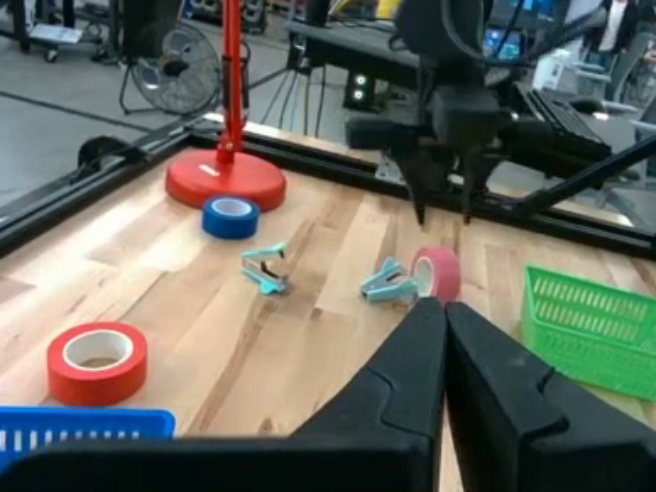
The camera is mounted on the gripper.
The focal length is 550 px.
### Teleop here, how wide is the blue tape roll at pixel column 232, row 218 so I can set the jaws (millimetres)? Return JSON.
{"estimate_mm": 63}

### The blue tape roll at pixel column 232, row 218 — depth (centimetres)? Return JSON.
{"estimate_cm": 61.3}

